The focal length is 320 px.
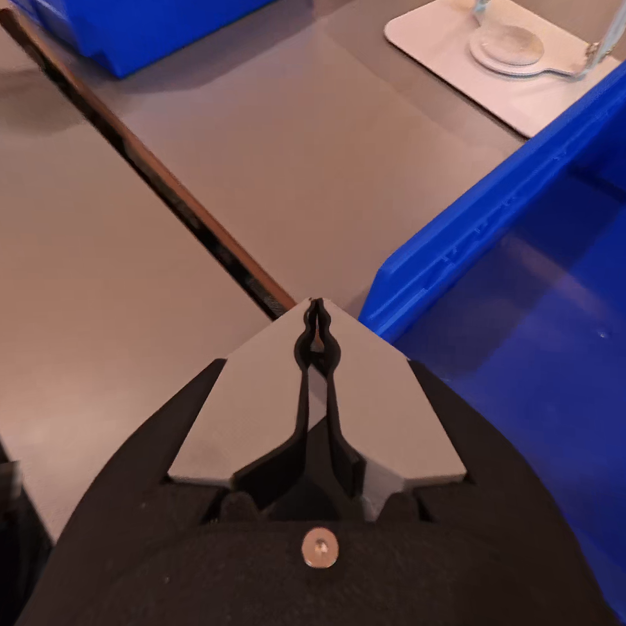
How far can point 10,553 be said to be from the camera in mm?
269

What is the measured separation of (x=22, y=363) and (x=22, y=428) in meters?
0.040

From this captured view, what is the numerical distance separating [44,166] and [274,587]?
1.122ft

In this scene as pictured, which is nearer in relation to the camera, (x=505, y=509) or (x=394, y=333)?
(x=505, y=509)

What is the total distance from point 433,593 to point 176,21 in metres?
0.446

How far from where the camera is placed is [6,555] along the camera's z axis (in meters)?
0.266

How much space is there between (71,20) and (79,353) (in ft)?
0.850

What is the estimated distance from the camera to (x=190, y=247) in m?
0.234

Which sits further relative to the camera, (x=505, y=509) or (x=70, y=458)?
(x=70, y=458)

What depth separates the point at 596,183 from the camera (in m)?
0.263

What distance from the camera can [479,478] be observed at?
0.201 ft

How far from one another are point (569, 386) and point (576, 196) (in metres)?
0.163

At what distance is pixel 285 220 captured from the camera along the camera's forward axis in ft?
0.806

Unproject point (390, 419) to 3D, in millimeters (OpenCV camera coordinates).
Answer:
(19, 26, 74)

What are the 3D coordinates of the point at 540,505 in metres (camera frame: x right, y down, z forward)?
(0.043, 0.037, 0.056)

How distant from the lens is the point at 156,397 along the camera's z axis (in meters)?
0.187

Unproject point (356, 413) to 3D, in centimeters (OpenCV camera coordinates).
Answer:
(1.1, 2.5, 7.6)

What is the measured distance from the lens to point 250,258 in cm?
23.2

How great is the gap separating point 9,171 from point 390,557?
0.363 metres

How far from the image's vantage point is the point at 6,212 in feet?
0.804
